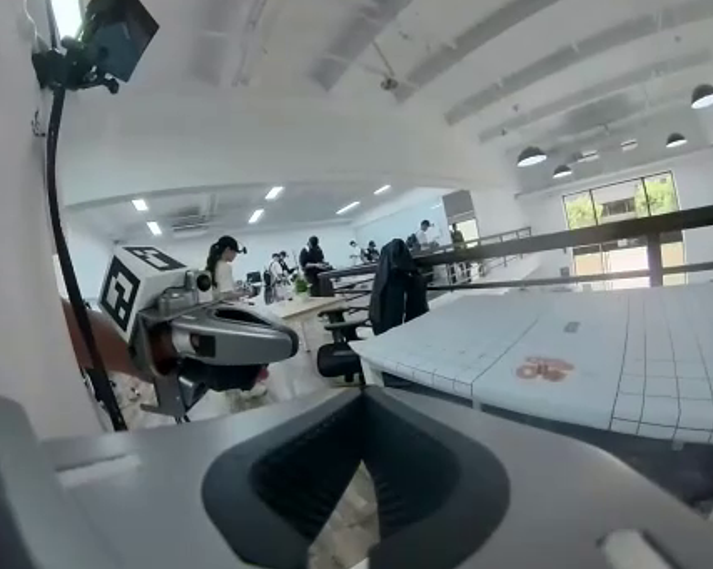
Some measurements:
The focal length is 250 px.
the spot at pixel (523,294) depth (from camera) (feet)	3.6
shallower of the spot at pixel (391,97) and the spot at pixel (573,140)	spot at pixel (391,97)
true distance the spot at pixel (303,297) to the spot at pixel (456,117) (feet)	13.5
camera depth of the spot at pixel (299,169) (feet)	9.5
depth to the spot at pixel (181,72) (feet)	6.0
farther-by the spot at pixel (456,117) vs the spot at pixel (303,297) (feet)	2.9
